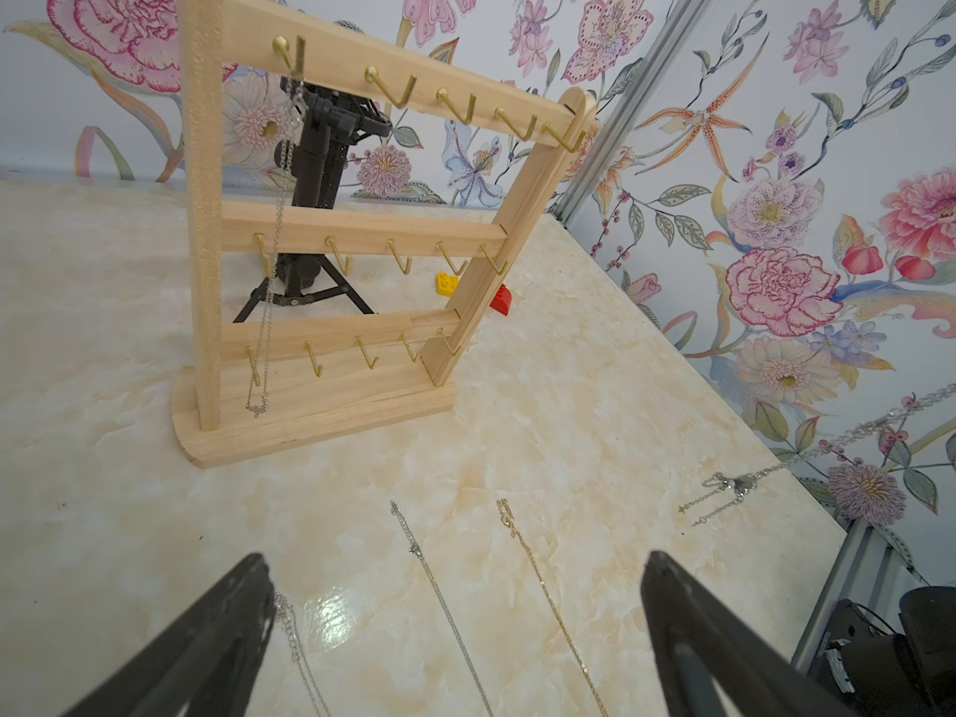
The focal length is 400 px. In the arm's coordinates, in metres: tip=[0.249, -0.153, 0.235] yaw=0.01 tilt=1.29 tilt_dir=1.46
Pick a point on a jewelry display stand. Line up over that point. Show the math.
Jewelry display stand: at (325, 229)
Going straight down, the gripper lands at: (315, 707)
Offset right in the picture ≈ -0.068 m (measured parallel to the ground, though from here the point appears right of the landing spot)
Offset up in the picture ≈ 0.185 m
Picture right, in the arm's axes = (cos(yaw), sin(yaw)) = (cos(0.01), sin(0.01)) = (1.000, 0.010)
Picture up, in the arm's axes = (-sin(yaw), cos(yaw)) = (-0.010, 1.000)
Move = offset right * picture right + offset up * picture up = -0.068 * (1.000, 0.010) + 0.185 * (-0.010, 1.000) = (-0.070, 0.184) m
Goal = tip + move = (0.249, -0.153) + (-0.070, 0.184) = (0.179, 0.031) m
Length of the move = sqrt((-0.070)^2 + 0.184^2) = 0.197 m
Lined up before moving (within 0.02 m)? 0.197 >= 0.02, so no
